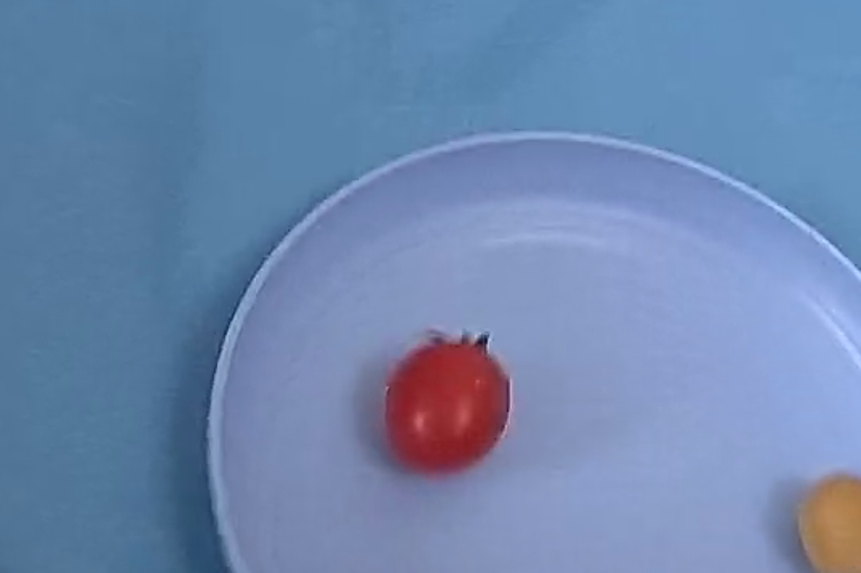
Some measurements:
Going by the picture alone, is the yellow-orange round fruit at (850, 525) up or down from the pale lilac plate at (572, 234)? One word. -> Down.
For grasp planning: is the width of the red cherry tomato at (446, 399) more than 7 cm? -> No.
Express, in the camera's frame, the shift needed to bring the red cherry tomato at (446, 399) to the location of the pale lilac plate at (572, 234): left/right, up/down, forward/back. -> Right by 4 cm; up by 5 cm; forward by 5 cm.
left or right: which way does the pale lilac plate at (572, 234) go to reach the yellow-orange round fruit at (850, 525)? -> Right.
